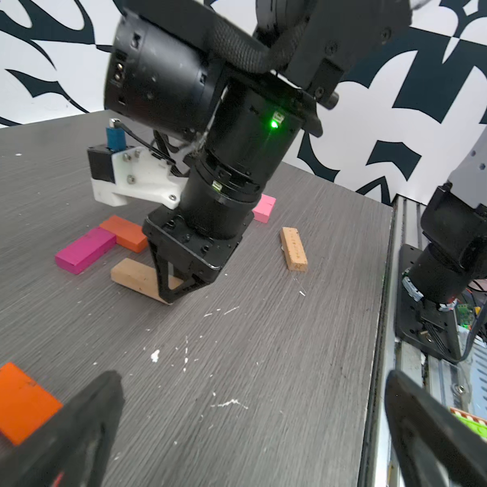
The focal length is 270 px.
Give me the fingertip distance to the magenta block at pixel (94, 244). 29.0 cm
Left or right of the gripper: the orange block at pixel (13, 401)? Left
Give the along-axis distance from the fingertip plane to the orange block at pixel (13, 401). 5.9 cm
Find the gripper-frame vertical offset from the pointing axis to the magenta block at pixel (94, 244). 6.7 cm down
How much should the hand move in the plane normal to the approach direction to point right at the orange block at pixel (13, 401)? 16.5 cm left, 9.7 cm down
